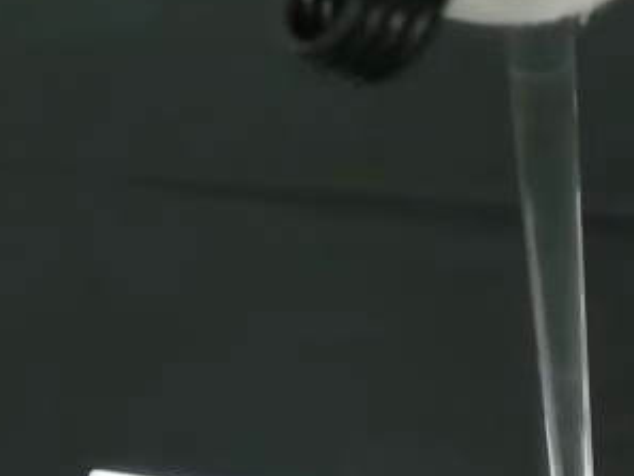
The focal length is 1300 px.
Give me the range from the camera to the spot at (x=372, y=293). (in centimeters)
approx. 56.5 centimeters
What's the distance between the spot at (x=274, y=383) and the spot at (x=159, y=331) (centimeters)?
approx. 6.0 centimeters
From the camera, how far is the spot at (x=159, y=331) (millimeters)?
approx. 553 millimeters
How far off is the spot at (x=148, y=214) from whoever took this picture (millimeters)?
approx. 613 millimeters
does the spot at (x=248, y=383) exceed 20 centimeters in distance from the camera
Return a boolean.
true
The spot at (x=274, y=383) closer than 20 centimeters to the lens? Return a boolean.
false
